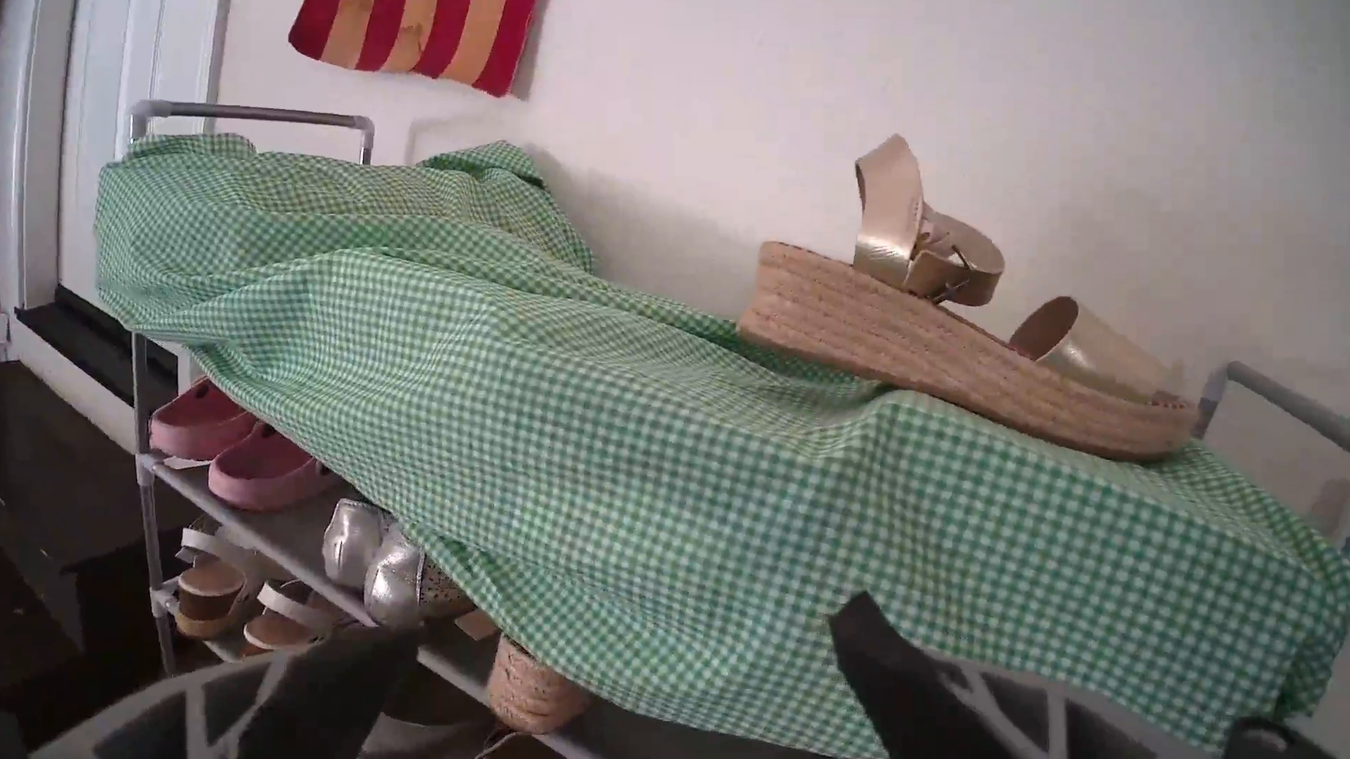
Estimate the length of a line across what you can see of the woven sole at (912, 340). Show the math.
True size ≈ 24.6 cm
Edge pixels: (756, 288), (1192, 433)
Apparent size = √((1192 - 756)² + (433 - 288)²) = 459 px
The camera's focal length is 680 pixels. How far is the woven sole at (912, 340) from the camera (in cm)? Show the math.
Depth = focal length · true size / apparent size = 680 · 24.6 / 459 = 36.4 cm
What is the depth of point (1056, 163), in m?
0.483
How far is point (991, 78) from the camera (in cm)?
49.1
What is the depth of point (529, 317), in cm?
35.1
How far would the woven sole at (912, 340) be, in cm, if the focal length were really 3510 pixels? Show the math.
Depth = focal length · true size / apparent size = 3510 · 24.6 / 459 = 188.1 cm
